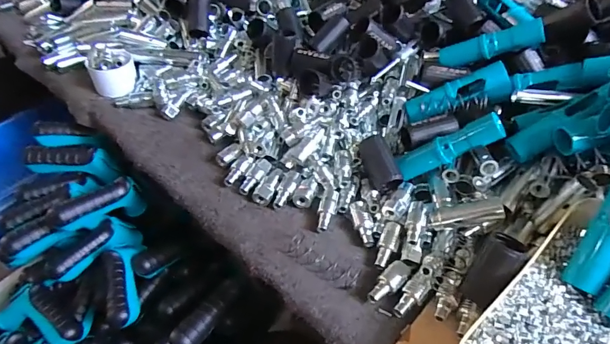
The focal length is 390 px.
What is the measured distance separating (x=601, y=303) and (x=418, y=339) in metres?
0.152

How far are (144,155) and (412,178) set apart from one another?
351 mm

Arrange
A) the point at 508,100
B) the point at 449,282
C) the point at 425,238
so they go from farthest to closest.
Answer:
1. the point at 508,100
2. the point at 425,238
3. the point at 449,282

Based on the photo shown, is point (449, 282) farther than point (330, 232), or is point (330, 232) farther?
point (330, 232)

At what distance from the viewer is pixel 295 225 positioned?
0.450 meters

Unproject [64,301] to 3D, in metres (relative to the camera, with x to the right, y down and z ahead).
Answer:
(-0.368, 0.198, 0.601)

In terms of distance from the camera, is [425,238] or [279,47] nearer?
[425,238]

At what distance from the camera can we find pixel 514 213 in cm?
41.9

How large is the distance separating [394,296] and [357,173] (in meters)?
0.166

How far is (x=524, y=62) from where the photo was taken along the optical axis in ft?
1.601

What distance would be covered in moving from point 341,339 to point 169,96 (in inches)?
16.43

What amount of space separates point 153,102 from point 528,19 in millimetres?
536

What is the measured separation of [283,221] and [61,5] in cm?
59.5

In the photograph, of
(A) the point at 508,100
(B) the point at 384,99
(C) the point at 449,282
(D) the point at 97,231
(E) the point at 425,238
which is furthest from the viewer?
(D) the point at 97,231

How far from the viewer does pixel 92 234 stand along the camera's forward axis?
1.946 feet

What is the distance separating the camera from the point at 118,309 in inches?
20.48

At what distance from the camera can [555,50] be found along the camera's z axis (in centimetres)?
50.9

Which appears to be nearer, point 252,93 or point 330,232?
point 330,232

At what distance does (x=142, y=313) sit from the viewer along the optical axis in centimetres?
59.2

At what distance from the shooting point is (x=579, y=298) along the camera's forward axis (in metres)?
0.335

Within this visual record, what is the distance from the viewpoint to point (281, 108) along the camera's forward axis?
0.535 metres

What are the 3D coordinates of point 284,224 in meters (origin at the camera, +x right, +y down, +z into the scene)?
(-0.024, 0.060, 0.451)

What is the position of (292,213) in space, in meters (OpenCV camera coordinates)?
(-0.015, 0.049, 0.459)
